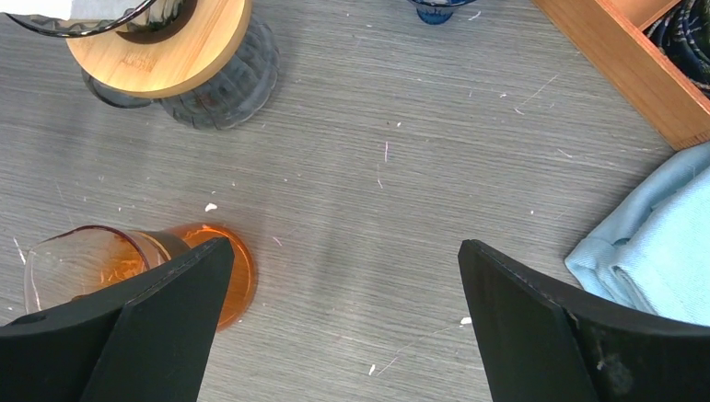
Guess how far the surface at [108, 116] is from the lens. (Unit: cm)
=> 35.1 centimetres.
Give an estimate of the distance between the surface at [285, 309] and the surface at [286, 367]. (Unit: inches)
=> 1.8 inches.
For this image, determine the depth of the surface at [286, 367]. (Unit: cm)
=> 31.0 centimetres.
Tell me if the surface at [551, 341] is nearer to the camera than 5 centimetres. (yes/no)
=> No.
